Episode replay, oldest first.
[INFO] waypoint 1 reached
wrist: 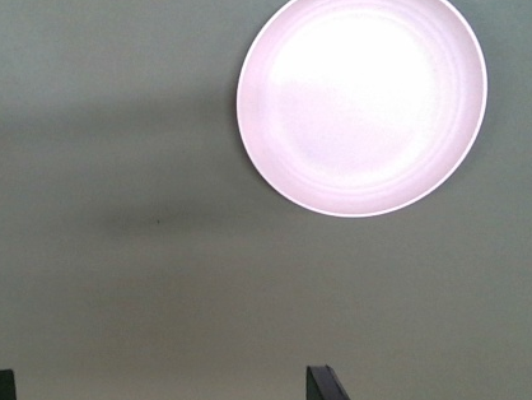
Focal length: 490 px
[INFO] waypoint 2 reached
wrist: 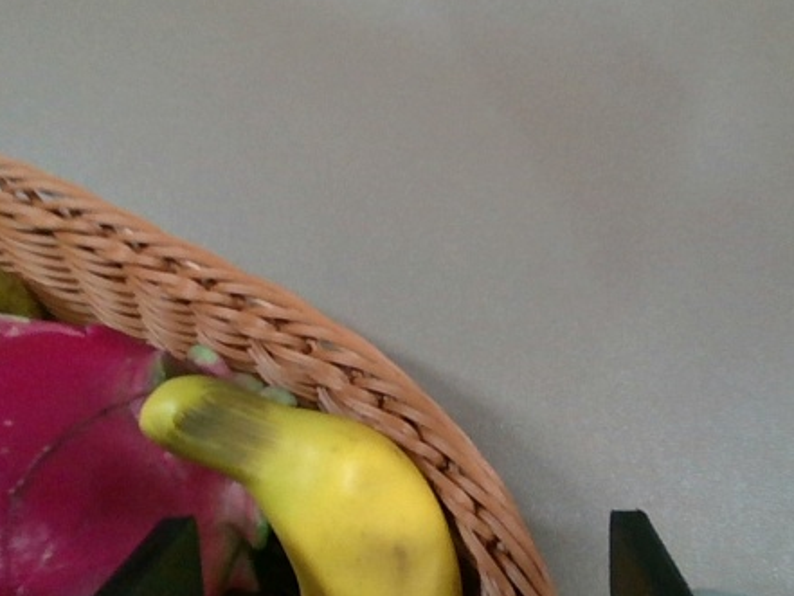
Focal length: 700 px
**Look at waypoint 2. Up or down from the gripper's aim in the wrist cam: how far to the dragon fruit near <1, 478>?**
1.9 centimetres up.

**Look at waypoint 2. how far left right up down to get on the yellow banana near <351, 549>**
1.2 centimetres to the left, 0.2 centimetres down.

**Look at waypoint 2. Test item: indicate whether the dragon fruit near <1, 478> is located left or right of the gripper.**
Left.

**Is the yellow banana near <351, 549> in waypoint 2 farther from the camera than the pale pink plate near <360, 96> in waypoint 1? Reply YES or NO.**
NO.

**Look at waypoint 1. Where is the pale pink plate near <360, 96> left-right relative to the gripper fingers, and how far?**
15.5 centimetres to the right.

